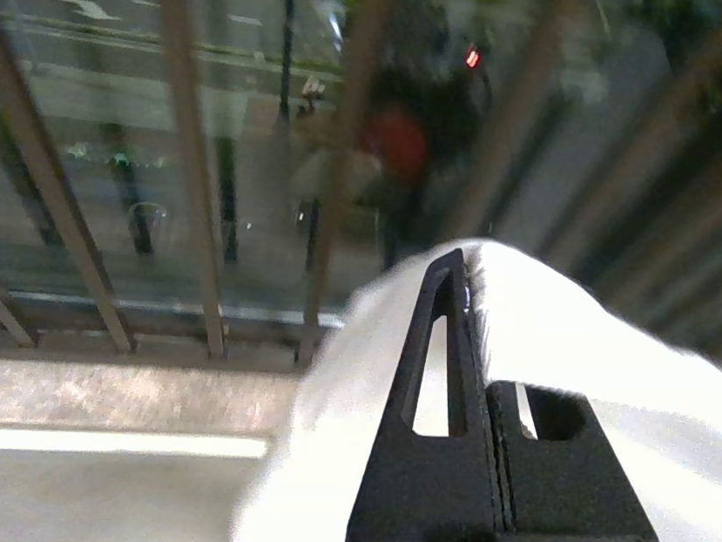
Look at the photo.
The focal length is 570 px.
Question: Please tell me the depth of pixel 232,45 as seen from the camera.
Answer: 48.0 cm

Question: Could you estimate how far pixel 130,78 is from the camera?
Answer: 51.2 cm

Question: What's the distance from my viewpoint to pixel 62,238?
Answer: 67.6 cm

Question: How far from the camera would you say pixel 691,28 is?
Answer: 44.0 cm

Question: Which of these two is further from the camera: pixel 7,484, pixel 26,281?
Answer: Pixel 7,484

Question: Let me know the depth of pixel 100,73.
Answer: 50.9 cm

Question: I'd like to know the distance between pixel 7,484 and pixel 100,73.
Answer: 89.6 cm

